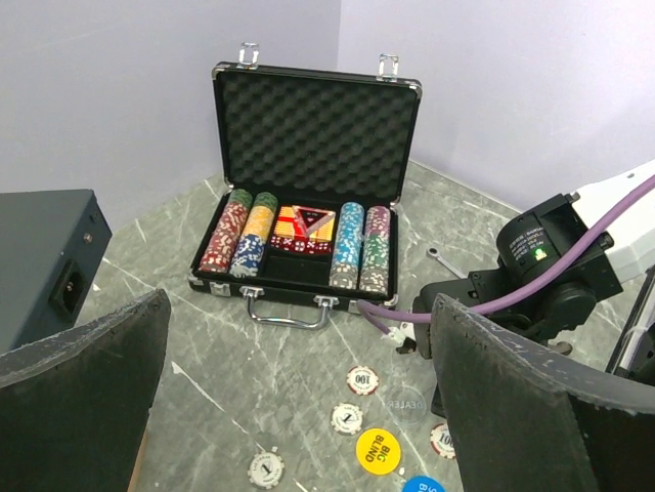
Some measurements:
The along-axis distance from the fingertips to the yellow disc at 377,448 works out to 5.9 centimetres.
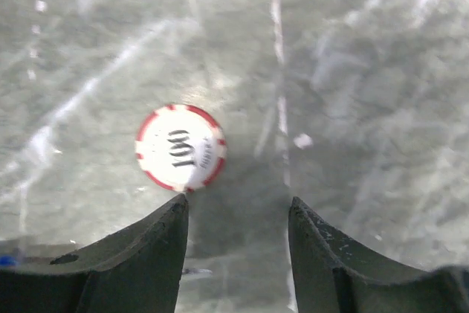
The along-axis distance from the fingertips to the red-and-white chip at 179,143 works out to 2.0 centimetres.
